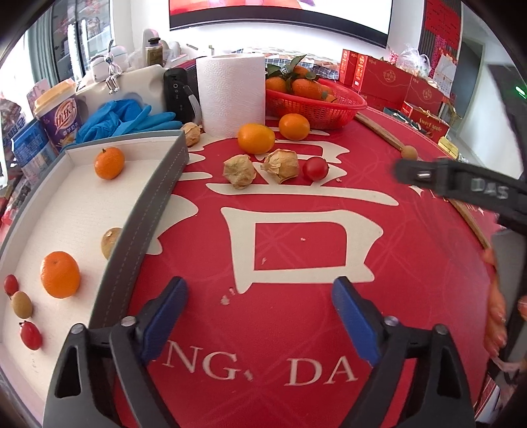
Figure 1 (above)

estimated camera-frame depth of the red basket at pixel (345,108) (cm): 19.3
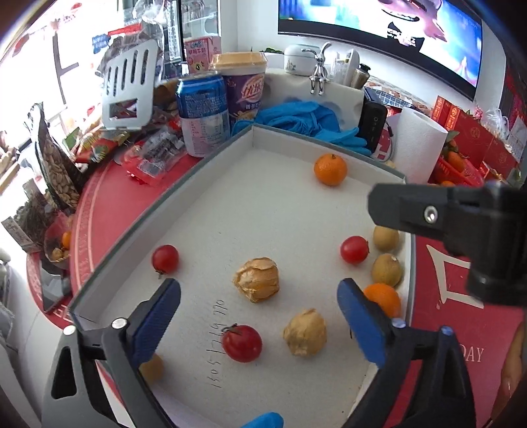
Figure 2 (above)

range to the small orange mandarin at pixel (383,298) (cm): 10.1
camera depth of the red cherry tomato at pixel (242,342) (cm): 9.8
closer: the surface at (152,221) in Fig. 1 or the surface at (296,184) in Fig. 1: surface at (152,221) in Fig. 1
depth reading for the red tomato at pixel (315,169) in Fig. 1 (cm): 16.7
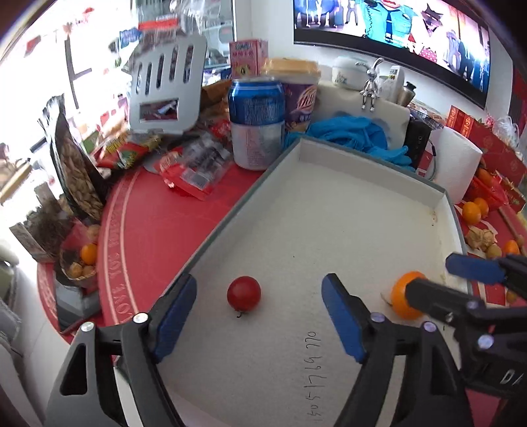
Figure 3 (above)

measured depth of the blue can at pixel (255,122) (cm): 19.0
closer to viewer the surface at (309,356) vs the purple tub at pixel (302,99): surface at (309,356)
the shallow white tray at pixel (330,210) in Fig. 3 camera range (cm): 18.7
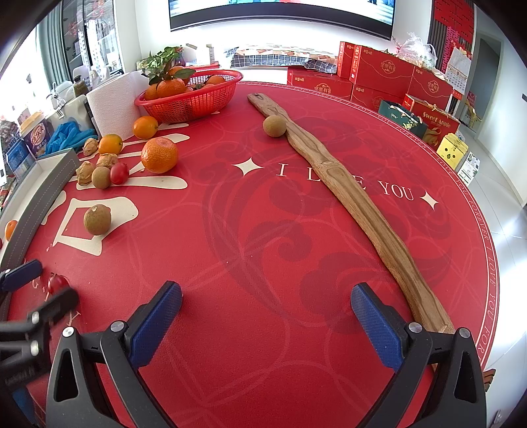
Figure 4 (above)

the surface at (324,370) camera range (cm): 8.5
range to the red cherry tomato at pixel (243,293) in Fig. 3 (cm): 11.7
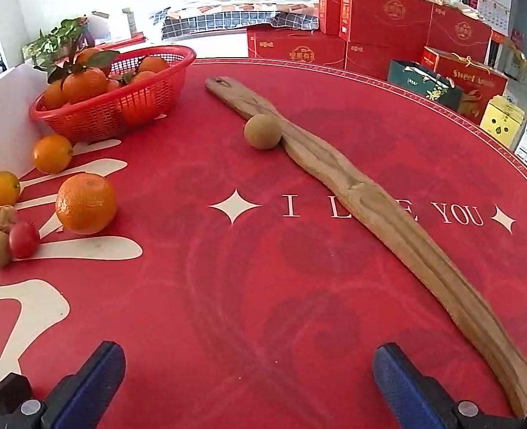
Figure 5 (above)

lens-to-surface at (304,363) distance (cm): 10.6
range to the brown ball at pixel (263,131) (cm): 19.5
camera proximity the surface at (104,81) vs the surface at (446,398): surface at (446,398)
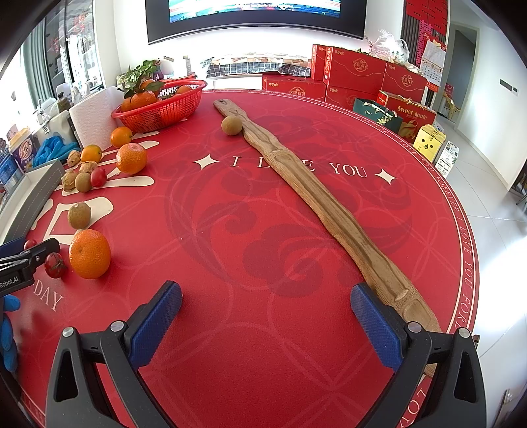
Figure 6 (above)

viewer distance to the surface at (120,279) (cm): 11.3
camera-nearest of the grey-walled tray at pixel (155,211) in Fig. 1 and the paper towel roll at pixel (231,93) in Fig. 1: grey-walled tray
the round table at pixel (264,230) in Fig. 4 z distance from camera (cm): 13.8
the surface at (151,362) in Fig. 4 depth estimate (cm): 8.3
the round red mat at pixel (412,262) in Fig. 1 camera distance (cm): 12.9
